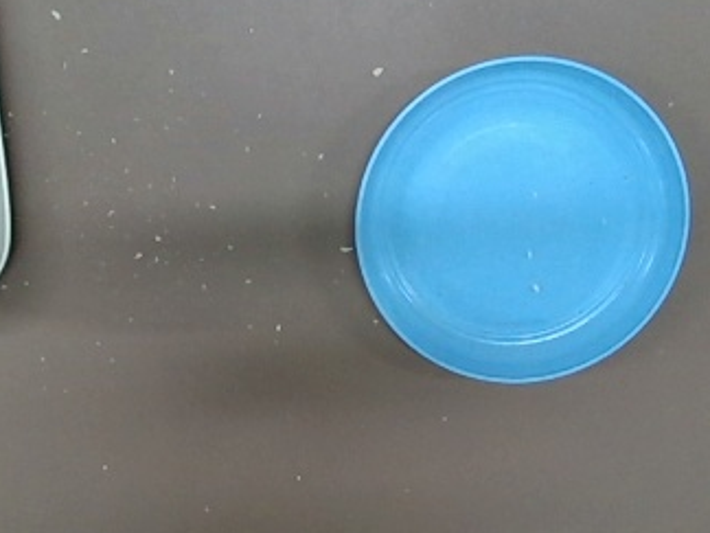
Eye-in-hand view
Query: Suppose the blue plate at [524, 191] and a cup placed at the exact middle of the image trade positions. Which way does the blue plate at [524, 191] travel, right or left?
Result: Left.
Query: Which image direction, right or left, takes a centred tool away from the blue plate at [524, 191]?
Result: Left.
